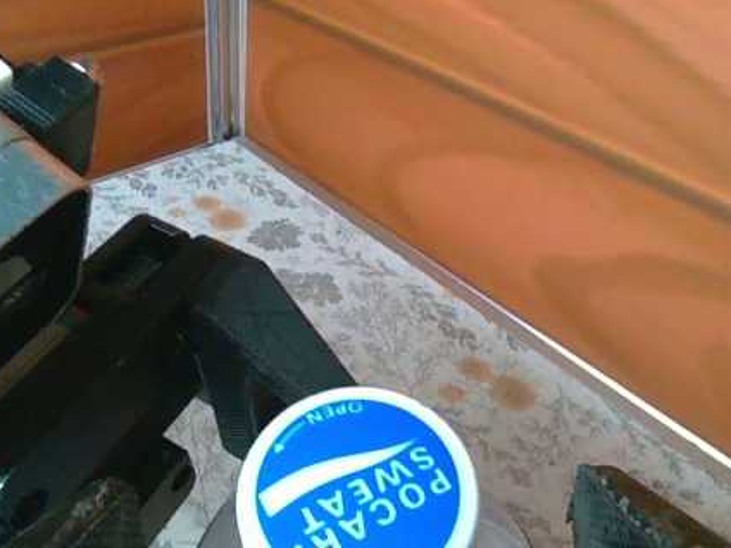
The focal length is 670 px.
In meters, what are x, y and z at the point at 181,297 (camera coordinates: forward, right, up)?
(0.140, -0.039, -0.005)

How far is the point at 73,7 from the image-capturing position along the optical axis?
2.365ft

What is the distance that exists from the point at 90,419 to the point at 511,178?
0.57 meters

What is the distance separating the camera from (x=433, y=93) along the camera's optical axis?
68.0cm

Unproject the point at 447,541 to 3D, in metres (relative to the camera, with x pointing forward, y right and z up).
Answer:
(0.075, 0.009, -0.030)

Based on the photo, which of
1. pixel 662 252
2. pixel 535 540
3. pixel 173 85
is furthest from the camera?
pixel 173 85

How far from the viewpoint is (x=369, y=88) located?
29.18 inches

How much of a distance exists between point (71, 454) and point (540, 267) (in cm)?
58.3

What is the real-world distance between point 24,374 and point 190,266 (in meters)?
0.04

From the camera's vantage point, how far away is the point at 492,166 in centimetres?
65.9

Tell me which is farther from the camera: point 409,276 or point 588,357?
point 409,276

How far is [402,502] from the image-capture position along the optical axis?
7.8 centimetres

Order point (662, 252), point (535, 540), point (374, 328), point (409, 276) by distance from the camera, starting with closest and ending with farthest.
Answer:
point (535, 540)
point (662, 252)
point (374, 328)
point (409, 276)

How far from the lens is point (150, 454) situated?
157 mm

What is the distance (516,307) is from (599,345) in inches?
3.63

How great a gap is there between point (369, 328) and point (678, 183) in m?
0.29

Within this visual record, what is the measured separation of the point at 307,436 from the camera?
0.08m

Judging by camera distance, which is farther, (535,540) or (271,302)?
(535,540)

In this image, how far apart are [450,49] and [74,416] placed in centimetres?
59.2

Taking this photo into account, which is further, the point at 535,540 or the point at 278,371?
the point at 535,540

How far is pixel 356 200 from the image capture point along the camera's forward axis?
2.697 feet

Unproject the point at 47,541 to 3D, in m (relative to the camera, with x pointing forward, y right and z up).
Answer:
(0.070, -0.034, -0.029)

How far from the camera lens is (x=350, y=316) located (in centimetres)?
64.3
